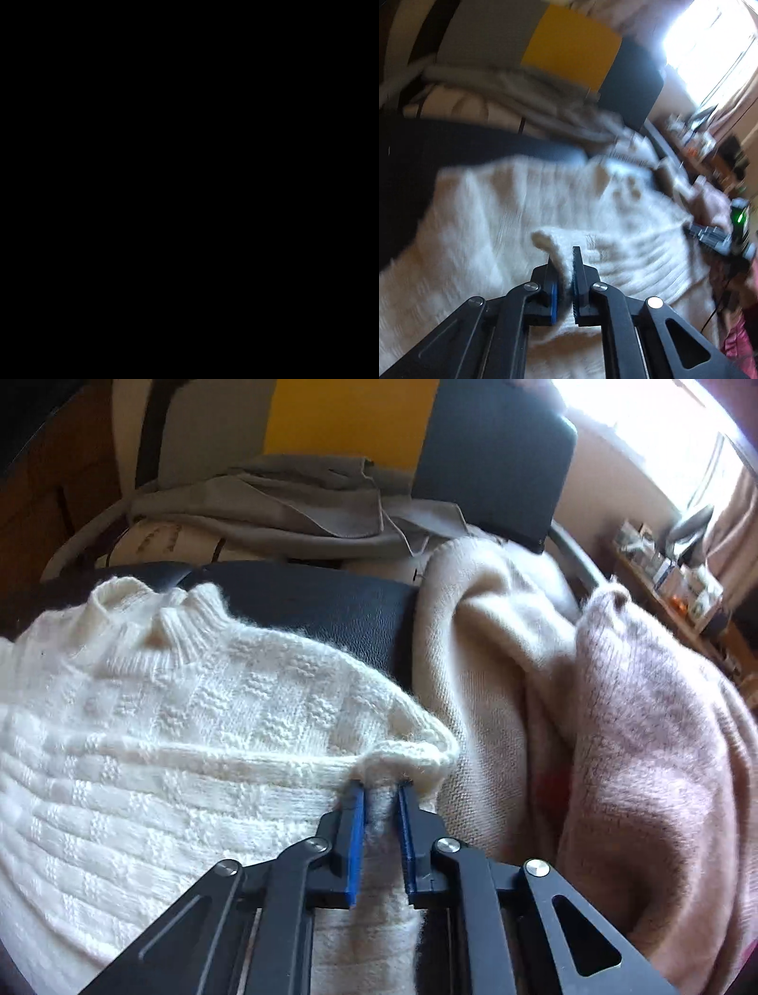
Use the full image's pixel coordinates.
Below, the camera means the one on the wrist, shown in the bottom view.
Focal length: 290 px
**How far away does the surface at x=313, y=860 sit from the point where this was shot?
A) 0.009 metres
B) 0.036 metres
C) 0.070 metres
D) 0.018 metres**
C)

**how far away is the white sweater at x=165, y=721 from the ribbed collar at x=188, y=621
A) 0.106 metres
B) 0.022 metres
C) 0.037 metres
D) 0.062 metres**
D)

**Compute the depth of the dark seat at x=312, y=612 in camera coordinates.
A) 0.191 metres
B) 0.120 metres
C) 0.302 metres
D) 0.076 metres**
A)

**What depth does the camera see the surface at x=531, y=808 at?
A) 0.123 metres
B) 0.250 metres**
A)

**Which one is less deep in the scene, the white sweater at x=165, y=721 or the crumpled grey cloth at x=294, y=506?
A) the crumpled grey cloth
B) the white sweater**
B)

**How far into the scene is the smooth beige knit at x=479, y=644, counting from the camera?
A) 0.164 metres
B) 0.034 metres
C) 0.075 metres**
A)

